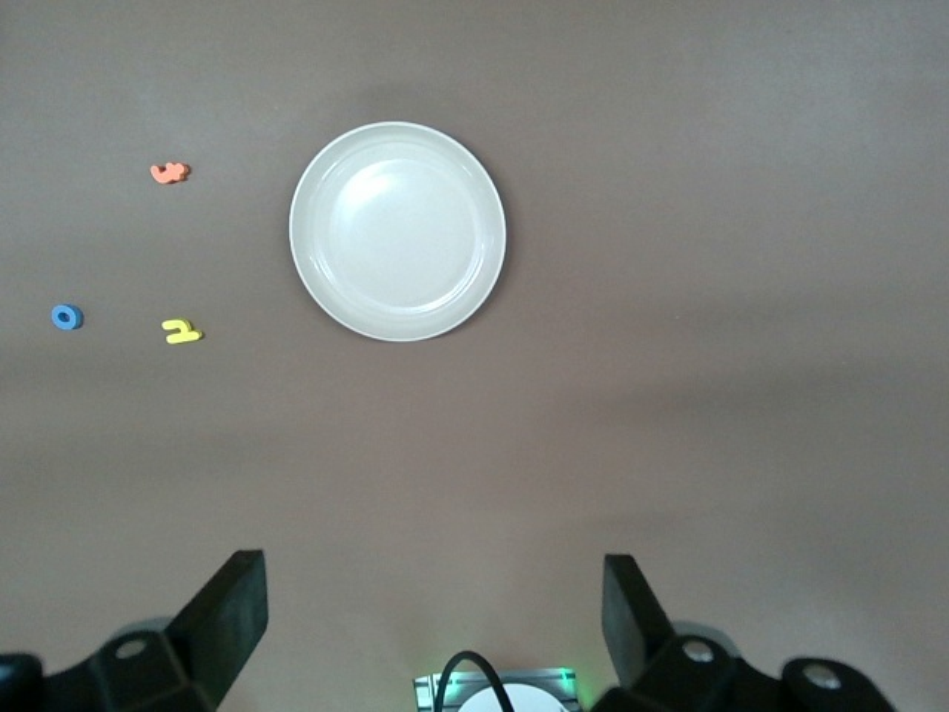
[request] how much to nudge the hand left or right for the beige plate at (398, 232)
Options: left: 6.2 centimeters | right: 6.2 centimeters
[reply] left: 6.2 centimeters
[request] How far should I advance the hand so its fingertips are level with the beige plate at (398, 232)?
Options: 9.6 centimeters | 4.7 centimeters | 19.6 centimeters | 40.2 centimeters
[reply] 40.2 centimeters
